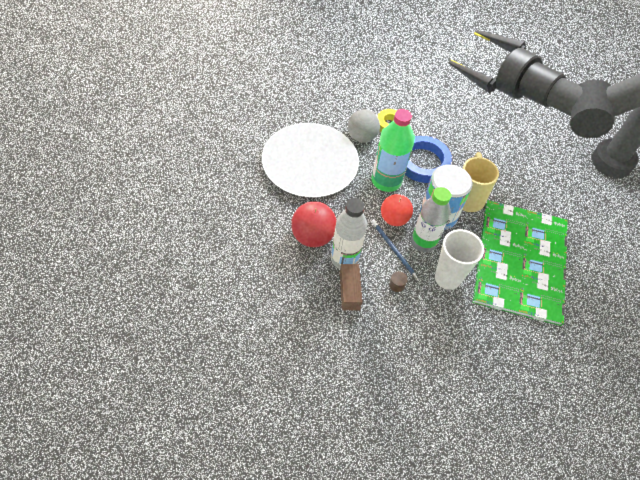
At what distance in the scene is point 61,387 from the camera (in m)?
0.928

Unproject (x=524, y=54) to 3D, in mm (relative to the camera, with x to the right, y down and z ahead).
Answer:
(355, -322, 1041)

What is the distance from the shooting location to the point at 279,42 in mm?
1412

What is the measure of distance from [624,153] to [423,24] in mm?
579

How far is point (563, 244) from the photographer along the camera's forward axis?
1131mm

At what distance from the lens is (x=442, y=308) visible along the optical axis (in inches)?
41.35

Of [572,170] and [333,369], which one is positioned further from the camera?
[572,170]

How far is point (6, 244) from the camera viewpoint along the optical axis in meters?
1.061

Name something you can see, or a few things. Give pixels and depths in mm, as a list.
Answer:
- ball (363,125): 1202 mm
- bottle (393,152): 1092 mm

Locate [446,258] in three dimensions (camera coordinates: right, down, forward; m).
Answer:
(0.210, 0.031, 0.996)

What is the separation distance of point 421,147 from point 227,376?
0.621 meters

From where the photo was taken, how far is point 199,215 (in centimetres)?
112.4

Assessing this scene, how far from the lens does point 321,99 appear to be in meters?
1.316

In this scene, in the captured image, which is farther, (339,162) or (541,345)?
(339,162)

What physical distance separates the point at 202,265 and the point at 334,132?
40.1 centimetres

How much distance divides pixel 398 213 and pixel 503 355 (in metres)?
0.307

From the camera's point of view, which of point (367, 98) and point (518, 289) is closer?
point (518, 289)

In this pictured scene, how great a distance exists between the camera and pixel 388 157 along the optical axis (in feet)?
3.631
